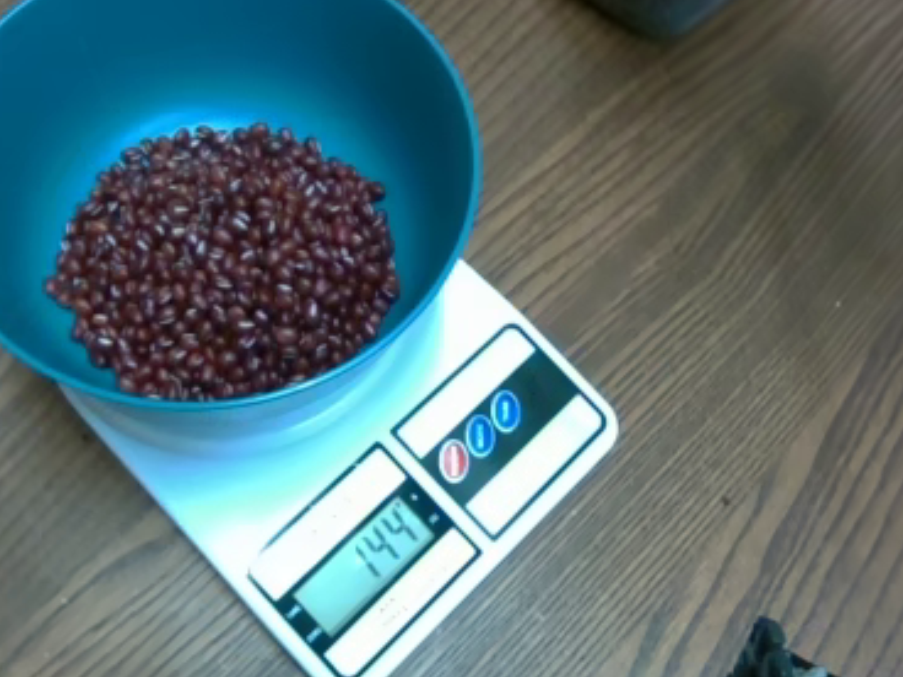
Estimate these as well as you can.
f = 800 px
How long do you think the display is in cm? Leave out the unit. 5.2
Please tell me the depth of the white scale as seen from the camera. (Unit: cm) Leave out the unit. 29.1
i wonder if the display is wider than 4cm no
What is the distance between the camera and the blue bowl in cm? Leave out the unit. 29.3
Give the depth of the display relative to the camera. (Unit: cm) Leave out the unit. 29.0
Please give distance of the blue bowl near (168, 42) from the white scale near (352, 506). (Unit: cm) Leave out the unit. 18.4
